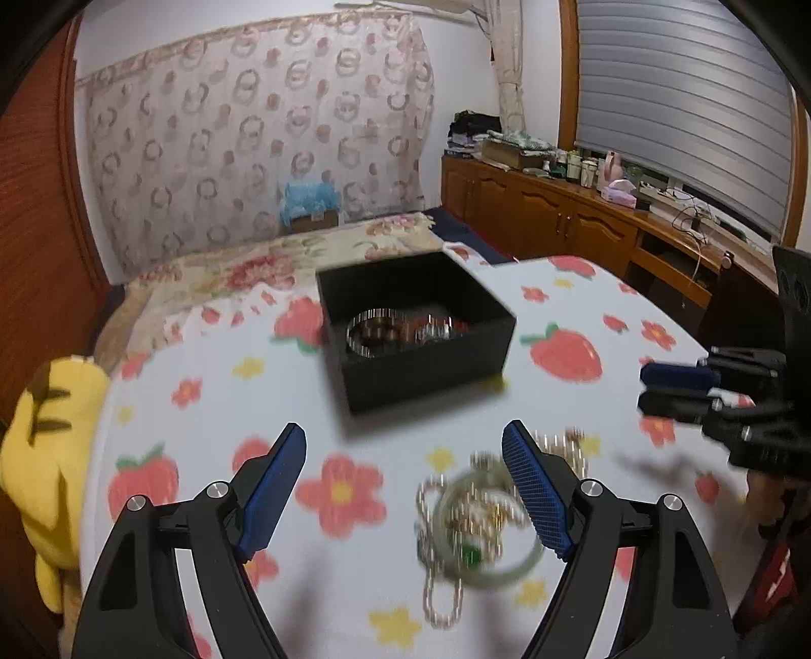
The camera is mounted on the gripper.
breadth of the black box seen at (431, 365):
0.15 m
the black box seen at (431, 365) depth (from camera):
0.21 m
